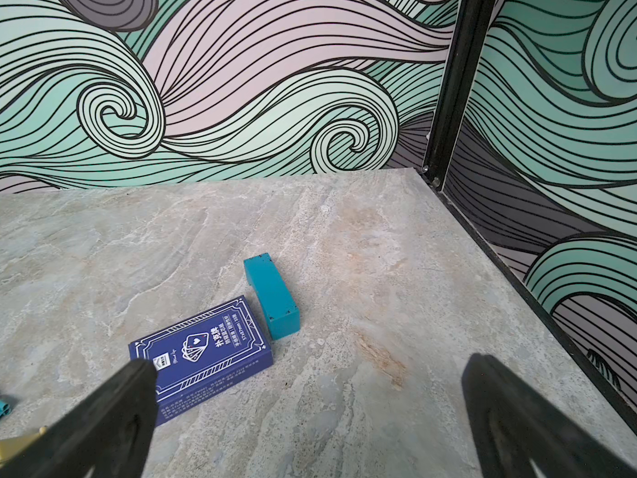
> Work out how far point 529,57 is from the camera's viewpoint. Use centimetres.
Maybe 33.7 centimetres.
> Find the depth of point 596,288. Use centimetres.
I'd estimate 28.3 centimetres.
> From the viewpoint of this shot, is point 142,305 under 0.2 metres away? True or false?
false
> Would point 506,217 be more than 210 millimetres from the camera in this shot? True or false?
true
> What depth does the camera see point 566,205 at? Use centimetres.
30.5 centimetres from the camera.
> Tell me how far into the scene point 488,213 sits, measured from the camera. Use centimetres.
It's roughly 40.1 centimetres from the lens.
